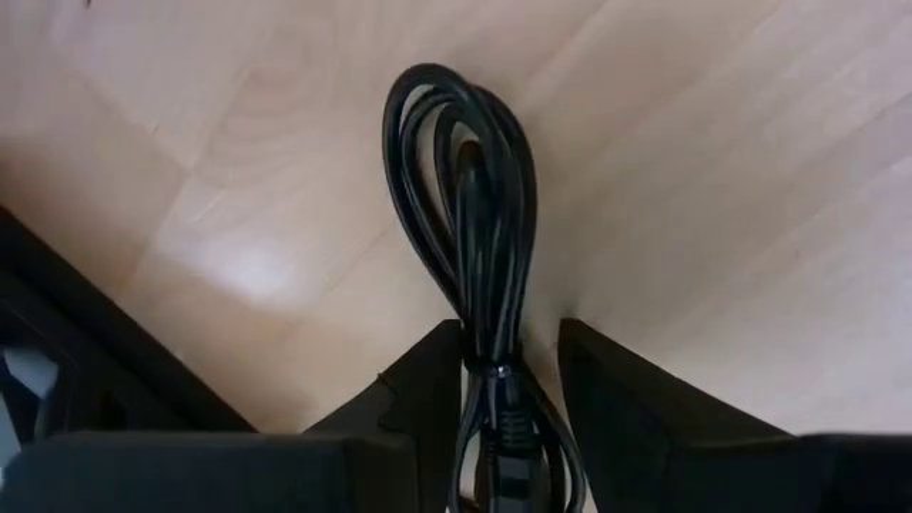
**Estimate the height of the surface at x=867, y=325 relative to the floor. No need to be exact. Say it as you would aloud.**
zero centimetres

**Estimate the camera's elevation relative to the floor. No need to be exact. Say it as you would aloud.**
ten centimetres

